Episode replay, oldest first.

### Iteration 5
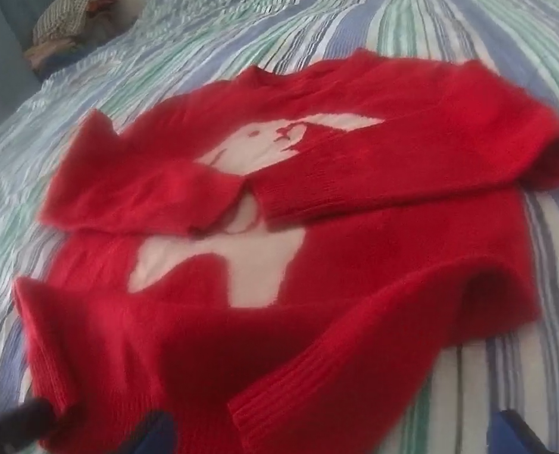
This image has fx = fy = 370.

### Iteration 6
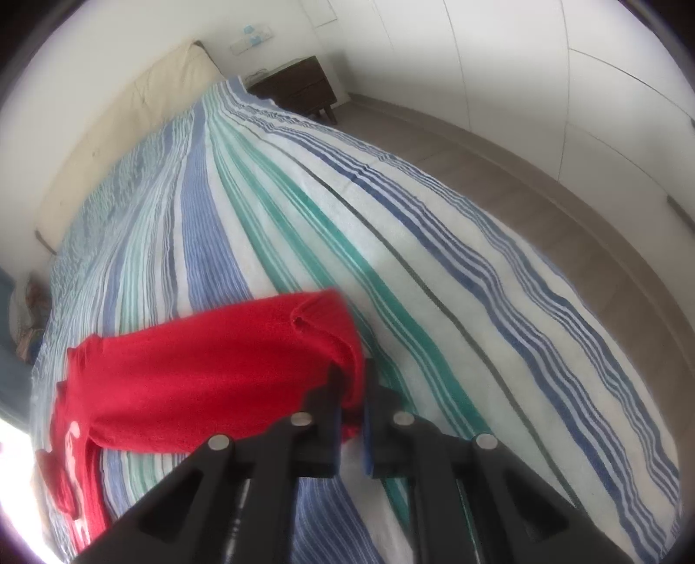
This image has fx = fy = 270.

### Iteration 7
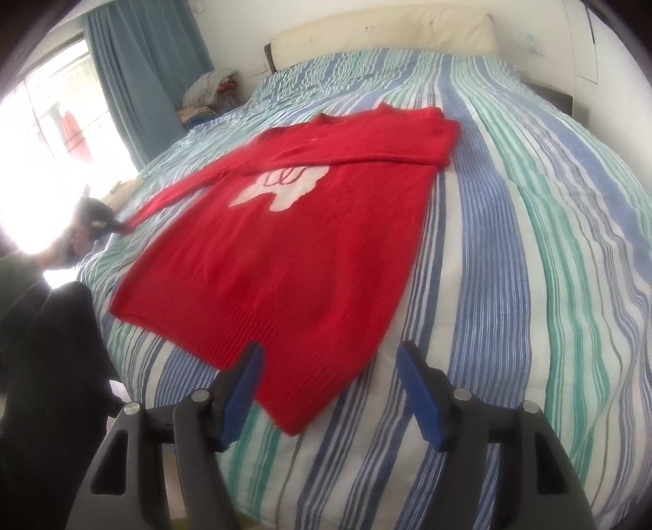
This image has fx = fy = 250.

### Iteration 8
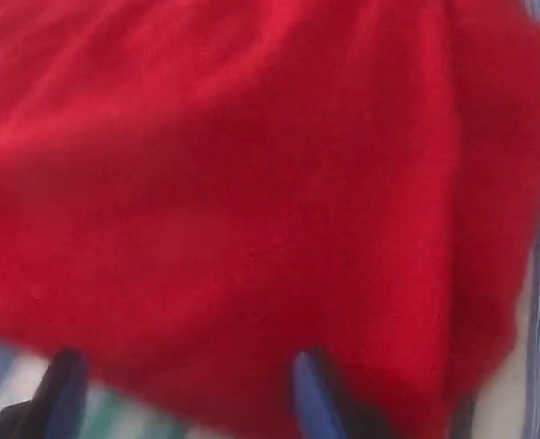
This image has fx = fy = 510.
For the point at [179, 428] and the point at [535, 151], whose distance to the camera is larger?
the point at [535, 151]
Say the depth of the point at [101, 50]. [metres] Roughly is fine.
0.19m
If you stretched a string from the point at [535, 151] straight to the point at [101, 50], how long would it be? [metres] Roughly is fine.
0.17m
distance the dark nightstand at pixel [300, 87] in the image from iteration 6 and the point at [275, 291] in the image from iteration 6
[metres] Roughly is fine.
1.34m
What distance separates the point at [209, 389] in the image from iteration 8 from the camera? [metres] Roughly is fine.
0.12m
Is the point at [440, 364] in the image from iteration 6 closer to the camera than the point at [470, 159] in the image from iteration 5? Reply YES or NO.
YES
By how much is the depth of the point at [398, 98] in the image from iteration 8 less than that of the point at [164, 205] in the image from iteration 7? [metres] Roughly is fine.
0.25m
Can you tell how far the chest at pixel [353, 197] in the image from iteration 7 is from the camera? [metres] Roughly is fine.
0.22m
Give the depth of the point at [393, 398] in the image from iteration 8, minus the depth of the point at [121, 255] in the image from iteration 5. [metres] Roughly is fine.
-0.14m
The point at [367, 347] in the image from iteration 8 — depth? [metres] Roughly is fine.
0.12m
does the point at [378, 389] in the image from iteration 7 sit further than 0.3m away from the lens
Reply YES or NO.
NO
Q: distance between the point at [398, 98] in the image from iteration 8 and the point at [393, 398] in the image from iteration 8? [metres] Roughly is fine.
0.09m
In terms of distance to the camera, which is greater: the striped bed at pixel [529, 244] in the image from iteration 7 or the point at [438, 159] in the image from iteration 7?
the point at [438, 159] in the image from iteration 7
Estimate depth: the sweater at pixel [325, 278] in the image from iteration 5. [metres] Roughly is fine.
0.19m
